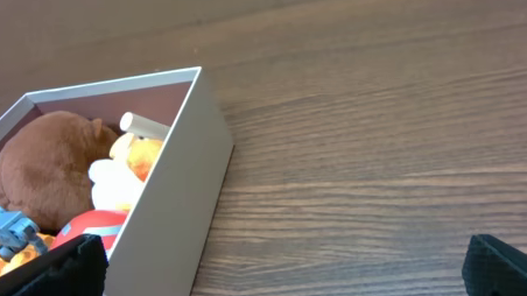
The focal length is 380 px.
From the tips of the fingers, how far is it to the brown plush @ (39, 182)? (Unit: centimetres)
Approximately 27.8 centimetres

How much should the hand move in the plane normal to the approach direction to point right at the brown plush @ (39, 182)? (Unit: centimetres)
Left: 19.2 centimetres; down: 9.8 centimetres

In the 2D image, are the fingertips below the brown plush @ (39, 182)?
Yes

